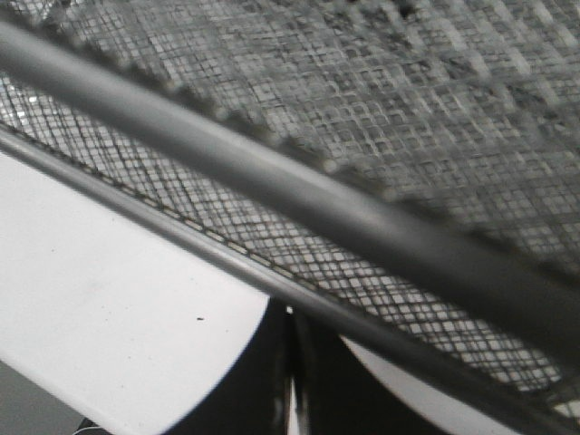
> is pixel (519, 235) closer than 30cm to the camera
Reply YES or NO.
YES
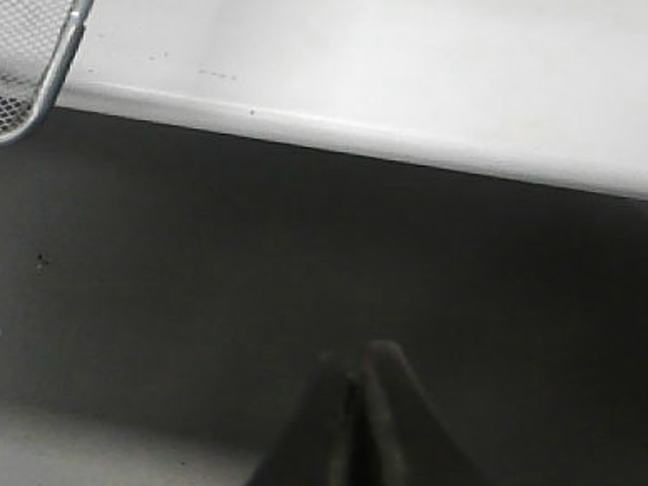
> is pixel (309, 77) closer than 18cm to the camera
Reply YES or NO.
NO
